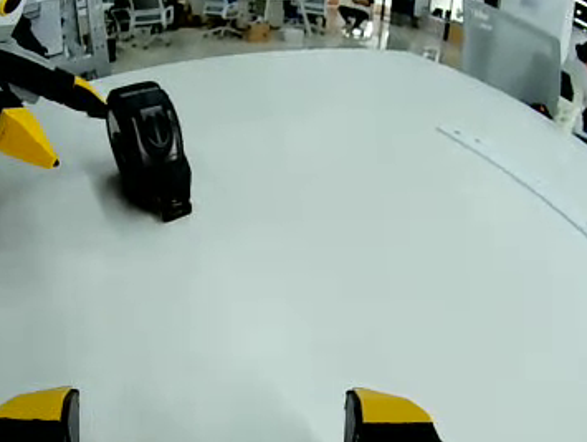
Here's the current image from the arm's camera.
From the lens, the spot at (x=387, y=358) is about 18.0 cm away.
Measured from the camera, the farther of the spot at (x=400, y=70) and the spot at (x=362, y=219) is the spot at (x=400, y=70).
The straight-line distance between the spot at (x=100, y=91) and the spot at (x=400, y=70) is 64.3 cm.
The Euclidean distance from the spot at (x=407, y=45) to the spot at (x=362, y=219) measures 512.3 cm.
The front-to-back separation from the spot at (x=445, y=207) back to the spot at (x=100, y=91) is 16.6 cm.
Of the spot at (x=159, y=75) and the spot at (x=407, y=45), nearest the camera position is the spot at (x=159, y=75).
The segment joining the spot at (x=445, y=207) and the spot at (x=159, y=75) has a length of 48.1 cm.
